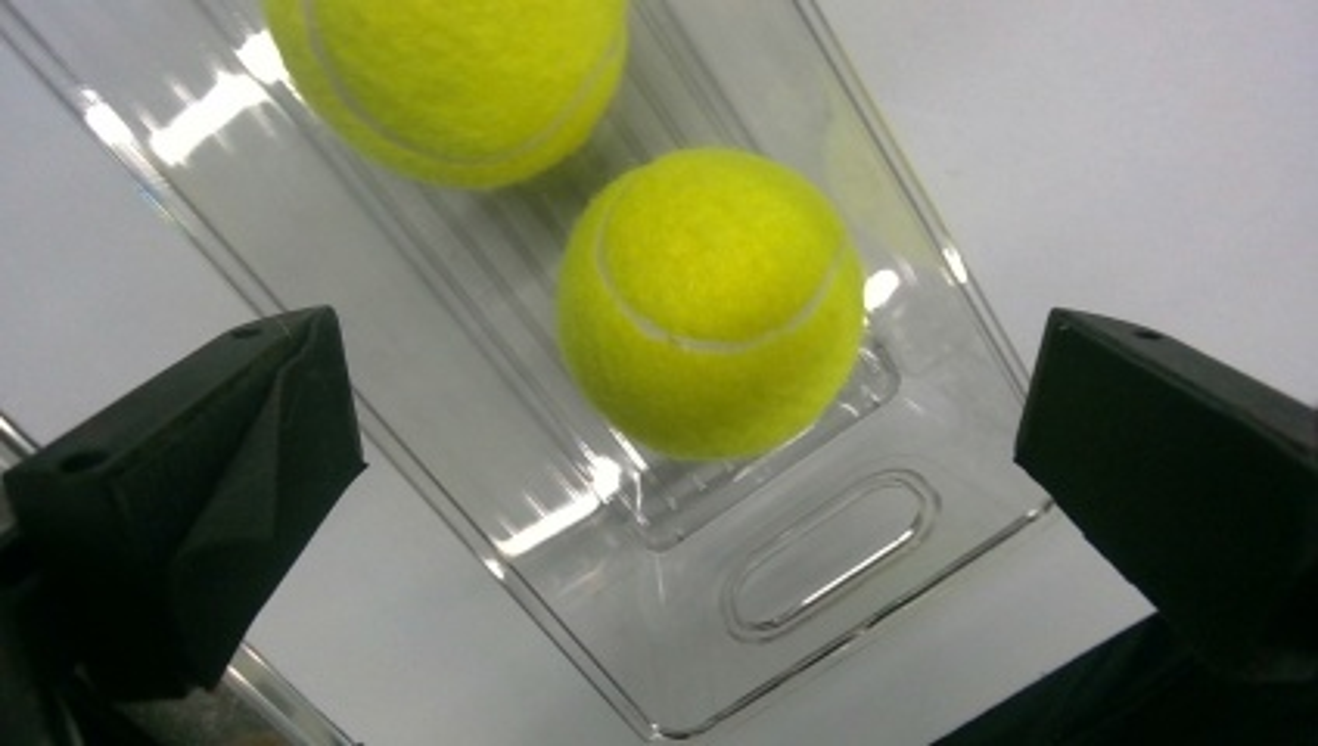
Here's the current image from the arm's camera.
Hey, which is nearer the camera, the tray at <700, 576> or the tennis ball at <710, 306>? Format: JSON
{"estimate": "tennis ball"}
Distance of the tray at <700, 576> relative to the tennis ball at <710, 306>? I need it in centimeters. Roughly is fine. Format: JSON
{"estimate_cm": 12}
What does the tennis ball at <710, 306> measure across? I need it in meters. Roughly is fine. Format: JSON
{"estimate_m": 0.06}
